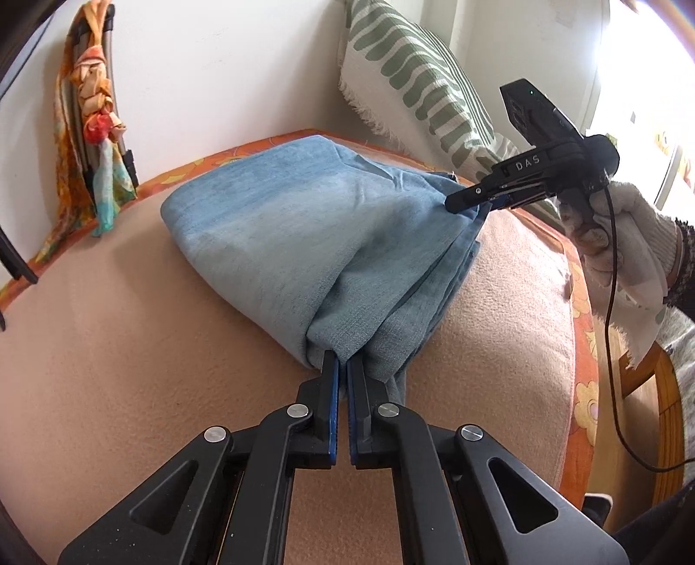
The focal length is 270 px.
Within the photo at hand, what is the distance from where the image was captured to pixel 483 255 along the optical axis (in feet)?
0.882

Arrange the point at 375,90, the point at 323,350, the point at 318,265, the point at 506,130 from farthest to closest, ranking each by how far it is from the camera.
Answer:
the point at 506,130
the point at 375,90
the point at 318,265
the point at 323,350

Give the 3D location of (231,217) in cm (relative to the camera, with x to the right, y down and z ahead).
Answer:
(-9.1, -5.9, 20.2)

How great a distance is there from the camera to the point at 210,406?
127 millimetres

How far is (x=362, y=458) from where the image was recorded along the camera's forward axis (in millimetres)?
63

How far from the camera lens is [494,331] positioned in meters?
0.194

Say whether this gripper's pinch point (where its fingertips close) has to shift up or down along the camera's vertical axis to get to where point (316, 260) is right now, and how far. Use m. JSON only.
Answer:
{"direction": "up", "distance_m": 0.052}

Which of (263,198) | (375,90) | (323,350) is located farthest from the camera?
(375,90)

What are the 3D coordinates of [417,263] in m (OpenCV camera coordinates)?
(0.050, -0.017, 0.172)

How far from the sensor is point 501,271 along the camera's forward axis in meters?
0.253

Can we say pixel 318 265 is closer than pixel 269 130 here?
Yes

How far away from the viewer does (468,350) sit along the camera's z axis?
0.576 feet

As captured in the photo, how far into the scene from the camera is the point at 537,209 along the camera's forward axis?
0.421 metres

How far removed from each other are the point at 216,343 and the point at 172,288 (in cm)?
6.9

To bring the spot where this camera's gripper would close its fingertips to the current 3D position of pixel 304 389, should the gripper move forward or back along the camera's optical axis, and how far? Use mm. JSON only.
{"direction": "back", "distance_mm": 40}

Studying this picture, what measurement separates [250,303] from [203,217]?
10.2cm

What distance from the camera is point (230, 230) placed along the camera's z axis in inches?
7.42

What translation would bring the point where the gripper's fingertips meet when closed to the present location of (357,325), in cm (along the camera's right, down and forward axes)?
(0.8, -1.7, 0.0)

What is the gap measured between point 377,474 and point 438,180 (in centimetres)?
27.9

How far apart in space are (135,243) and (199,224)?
0.092m

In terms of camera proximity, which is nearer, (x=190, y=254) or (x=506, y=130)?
(x=190, y=254)

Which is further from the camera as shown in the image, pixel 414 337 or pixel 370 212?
pixel 370 212

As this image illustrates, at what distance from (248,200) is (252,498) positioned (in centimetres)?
22.6

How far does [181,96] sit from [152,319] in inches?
14.60

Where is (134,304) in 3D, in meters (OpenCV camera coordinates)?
(-0.163, 0.013, 0.163)

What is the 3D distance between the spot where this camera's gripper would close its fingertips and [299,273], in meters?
0.055

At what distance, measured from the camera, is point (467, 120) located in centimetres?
42.7
